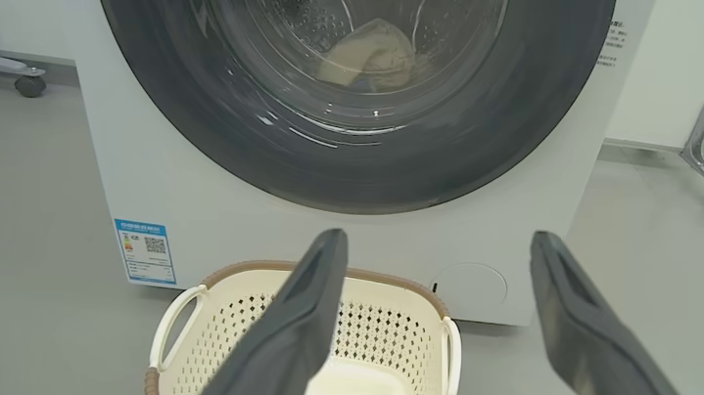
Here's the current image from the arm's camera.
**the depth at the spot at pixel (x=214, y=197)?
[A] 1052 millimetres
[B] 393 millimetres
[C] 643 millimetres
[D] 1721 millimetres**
[C]

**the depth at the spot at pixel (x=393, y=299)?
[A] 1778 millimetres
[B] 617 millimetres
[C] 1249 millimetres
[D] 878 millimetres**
[B]

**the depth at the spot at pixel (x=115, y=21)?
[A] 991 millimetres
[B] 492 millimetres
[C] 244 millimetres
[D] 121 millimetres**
[B]

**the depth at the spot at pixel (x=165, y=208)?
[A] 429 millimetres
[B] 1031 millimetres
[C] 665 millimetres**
[C]

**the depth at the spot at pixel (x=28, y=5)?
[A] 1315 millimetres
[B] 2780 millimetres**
[A]

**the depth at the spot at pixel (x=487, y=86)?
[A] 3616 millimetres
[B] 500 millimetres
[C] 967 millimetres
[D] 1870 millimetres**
[B]

